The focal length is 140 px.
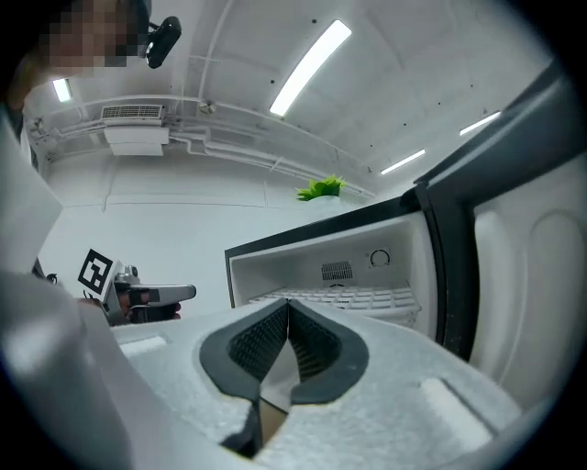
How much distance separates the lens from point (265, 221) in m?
2.43

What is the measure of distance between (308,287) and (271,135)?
275.6 centimetres

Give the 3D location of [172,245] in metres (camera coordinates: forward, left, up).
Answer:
(1.577, 1.675, -0.178)

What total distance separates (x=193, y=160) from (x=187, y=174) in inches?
12.98

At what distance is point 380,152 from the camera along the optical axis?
11.130 feet

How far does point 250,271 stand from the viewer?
0.36 m

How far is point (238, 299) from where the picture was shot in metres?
0.31

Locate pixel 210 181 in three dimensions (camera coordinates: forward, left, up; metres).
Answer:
(2.069, 1.395, 0.873)

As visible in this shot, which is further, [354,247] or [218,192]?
[218,192]

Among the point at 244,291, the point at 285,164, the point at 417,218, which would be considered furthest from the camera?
the point at 285,164

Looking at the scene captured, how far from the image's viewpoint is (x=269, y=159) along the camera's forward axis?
2.13 metres

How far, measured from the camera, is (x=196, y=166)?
78.02 inches

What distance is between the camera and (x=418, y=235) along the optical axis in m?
0.12

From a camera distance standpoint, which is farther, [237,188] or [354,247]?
[237,188]

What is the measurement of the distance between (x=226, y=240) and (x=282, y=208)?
123.6 centimetres

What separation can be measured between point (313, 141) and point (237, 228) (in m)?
2.56

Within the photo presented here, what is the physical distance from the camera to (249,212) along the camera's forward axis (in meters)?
2.31
